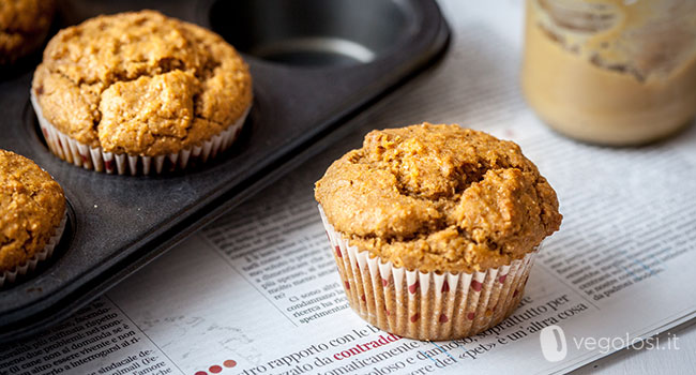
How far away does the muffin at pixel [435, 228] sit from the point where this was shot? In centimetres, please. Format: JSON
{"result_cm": 33.4}
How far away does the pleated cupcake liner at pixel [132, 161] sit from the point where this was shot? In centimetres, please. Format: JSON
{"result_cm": 37.2}
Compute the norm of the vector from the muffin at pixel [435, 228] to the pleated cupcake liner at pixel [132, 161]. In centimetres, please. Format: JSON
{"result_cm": 10.8}
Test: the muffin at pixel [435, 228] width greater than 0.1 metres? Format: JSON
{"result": false}
